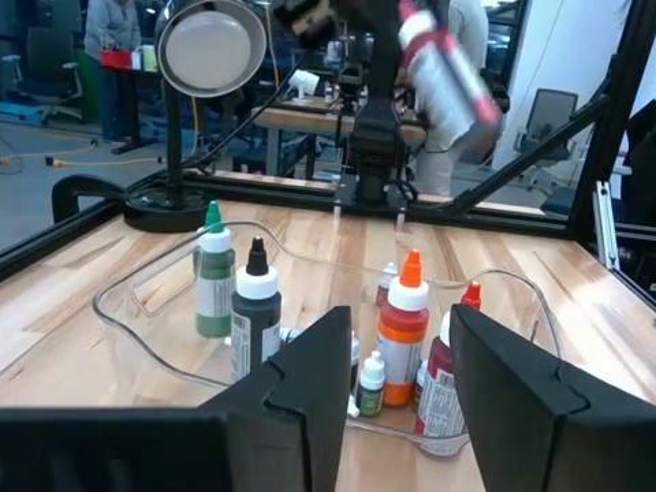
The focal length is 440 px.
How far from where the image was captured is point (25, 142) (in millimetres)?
4241

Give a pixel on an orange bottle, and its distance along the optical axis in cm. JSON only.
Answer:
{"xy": [402, 328], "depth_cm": 30.7}

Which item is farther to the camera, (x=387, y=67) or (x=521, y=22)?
(x=521, y=22)

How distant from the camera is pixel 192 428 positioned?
3.6cm

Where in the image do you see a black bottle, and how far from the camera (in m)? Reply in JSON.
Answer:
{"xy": [254, 304], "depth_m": 0.267}

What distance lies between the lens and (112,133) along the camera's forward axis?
4.370 metres

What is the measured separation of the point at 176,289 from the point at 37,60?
481.1cm

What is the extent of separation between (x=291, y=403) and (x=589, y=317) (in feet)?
1.769

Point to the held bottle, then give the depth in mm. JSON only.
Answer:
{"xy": [446, 69], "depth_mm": 268}

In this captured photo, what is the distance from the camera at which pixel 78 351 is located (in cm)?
37.3

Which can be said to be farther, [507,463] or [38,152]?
[38,152]

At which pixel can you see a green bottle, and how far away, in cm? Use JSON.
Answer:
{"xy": [212, 271], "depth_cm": 37.7}

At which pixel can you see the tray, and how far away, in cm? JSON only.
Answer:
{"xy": [130, 293], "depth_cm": 46.7}

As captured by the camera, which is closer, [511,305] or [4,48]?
[511,305]

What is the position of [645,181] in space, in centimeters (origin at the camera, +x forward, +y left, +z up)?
(200.5, -153.6, 31.5)

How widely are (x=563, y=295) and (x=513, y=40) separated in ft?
14.277

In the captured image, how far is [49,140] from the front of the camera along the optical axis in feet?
14.595

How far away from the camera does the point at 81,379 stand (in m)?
0.344

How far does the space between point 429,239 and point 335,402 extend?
628 mm

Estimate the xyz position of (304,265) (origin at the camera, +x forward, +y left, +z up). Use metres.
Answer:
(0.561, 0.029, -0.025)

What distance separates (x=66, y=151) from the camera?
13.439ft

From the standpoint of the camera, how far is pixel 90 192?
26.15 inches
